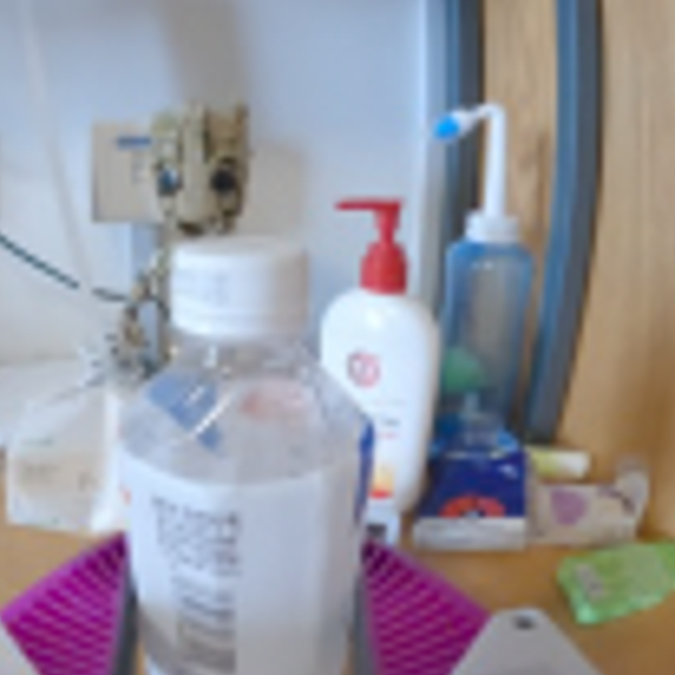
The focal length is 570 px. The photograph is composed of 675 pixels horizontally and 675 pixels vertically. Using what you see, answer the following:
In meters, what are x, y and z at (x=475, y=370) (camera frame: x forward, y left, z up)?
(0.406, -0.100, -0.024)

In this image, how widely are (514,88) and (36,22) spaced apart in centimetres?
41.5

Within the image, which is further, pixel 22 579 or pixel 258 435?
pixel 22 579

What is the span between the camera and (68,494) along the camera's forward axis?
0.994 ft

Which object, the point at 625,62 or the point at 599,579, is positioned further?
the point at 625,62

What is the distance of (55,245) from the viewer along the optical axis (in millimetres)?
458

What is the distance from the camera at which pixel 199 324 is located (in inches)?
3.88

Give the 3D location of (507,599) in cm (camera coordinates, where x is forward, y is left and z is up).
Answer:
(28.6, -10.0, -14.5)

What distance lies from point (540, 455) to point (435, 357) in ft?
0.467

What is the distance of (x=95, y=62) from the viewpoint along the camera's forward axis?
16.45 inches

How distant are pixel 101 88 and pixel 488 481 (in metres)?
0.433

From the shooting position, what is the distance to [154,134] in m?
0.334

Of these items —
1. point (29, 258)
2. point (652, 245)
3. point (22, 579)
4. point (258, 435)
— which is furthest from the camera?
point (29, 258)

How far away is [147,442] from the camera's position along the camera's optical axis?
0.314 ft

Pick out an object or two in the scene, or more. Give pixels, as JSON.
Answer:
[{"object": "clear water bottle", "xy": [239, 527]}]

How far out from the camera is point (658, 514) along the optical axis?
0.321 m

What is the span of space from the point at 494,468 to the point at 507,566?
2.80 inches

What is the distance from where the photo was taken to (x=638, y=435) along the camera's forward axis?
1.134 feet
